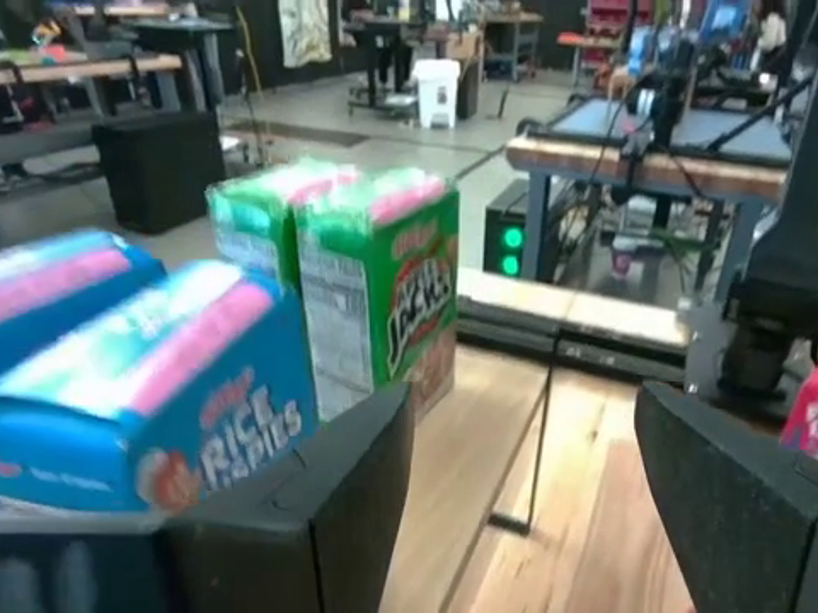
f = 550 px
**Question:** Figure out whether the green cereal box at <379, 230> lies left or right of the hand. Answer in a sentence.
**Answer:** To line up with the green cereal box at <379, 230>, the gripper must shift left.

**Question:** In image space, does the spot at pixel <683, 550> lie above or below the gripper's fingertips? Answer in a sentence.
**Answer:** The spot at pixel <683, 550> appears below the gripper's fingertips in the 2D image.

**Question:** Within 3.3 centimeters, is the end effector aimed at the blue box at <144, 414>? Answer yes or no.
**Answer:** no

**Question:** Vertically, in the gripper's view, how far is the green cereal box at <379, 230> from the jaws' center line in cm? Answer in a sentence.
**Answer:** Aligning the fingers with the green cereal box at <379, 230>, as seen in the wrist camera, takes a vertical move of 1.0 centimeters up.

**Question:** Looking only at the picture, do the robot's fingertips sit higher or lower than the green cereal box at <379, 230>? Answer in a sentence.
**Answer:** In the picture, the robot's fingertips appear lower than the green cereal box at <379, 230>.

